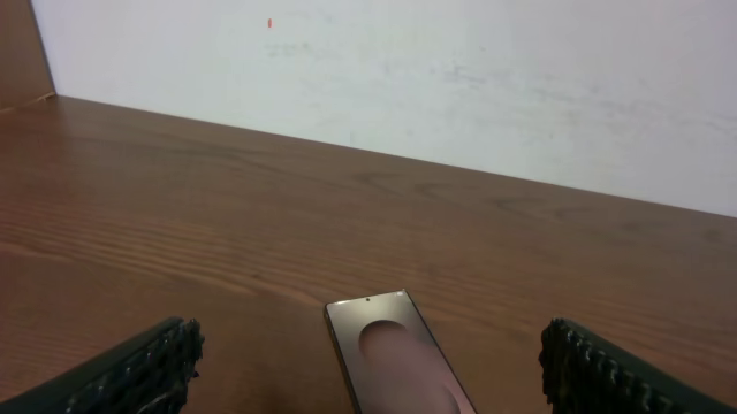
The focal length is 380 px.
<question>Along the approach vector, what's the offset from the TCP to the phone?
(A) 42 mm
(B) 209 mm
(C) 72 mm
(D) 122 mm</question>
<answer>D</answer>
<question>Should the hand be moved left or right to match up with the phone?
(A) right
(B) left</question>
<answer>A</answer>
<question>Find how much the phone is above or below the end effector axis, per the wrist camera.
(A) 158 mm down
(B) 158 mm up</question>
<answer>A</answer>
